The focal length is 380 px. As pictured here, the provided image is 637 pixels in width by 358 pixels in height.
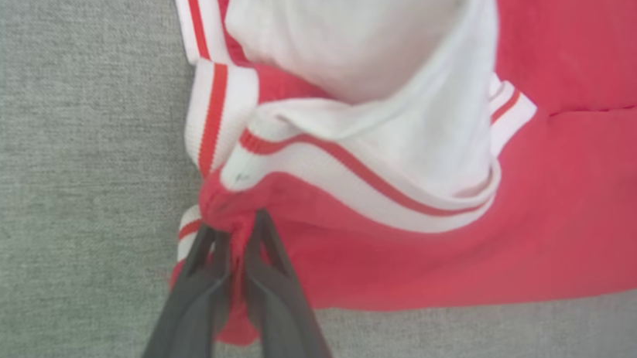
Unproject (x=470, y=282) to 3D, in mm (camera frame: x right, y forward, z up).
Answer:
(65, 177, -45)

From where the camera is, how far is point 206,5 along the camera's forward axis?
0.130 m

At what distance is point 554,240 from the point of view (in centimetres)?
19.5

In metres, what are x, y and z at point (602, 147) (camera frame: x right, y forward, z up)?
(0.137, 0.208, 0.015)

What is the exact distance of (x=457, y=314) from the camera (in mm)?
178

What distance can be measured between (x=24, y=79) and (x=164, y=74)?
1.80 inches

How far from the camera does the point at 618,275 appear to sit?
22.0 centimetres

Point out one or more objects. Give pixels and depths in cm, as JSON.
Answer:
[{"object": "garment", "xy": [571, 178], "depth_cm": 19.6}]

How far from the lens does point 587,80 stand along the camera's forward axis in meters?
0.212

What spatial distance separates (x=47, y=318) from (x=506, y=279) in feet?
0.613

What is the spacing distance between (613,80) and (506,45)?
78 mm

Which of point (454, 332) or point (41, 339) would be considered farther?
point (454, 332)

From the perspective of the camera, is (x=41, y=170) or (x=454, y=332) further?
(x=454, y=332)

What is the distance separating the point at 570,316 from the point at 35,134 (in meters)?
0.252

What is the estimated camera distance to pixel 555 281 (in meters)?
0.200

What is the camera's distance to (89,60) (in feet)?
0.391

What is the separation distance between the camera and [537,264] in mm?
193

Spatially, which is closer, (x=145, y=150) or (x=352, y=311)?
(x=145, y=150)
